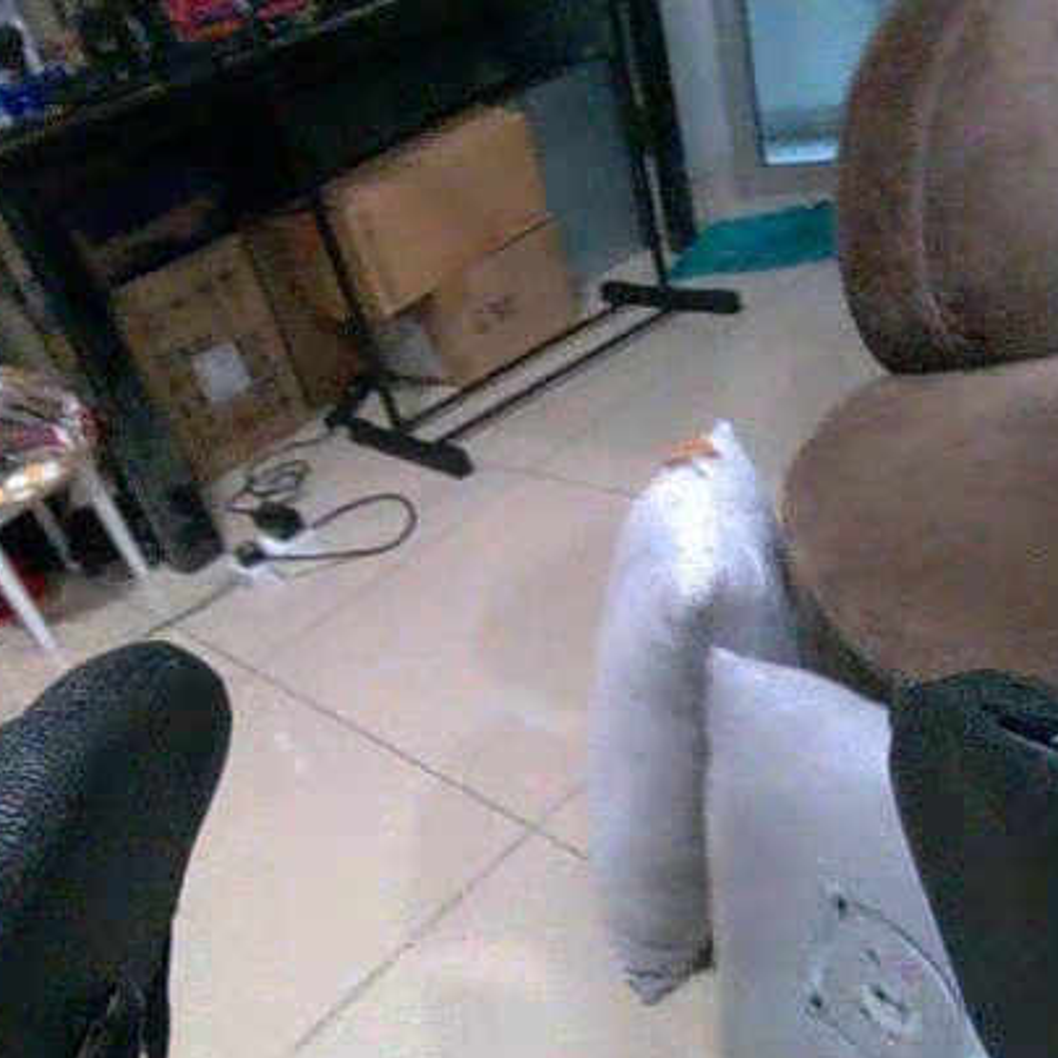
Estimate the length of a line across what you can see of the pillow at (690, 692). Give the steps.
Actual span ≈ 47.5 cm
Edges: (644, 998), (731, 433)
Span in the image = √((731 - 644)² + (998 - 433)²) = 572 px
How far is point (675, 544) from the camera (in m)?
0.731
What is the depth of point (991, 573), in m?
0.582
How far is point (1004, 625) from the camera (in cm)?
55.6
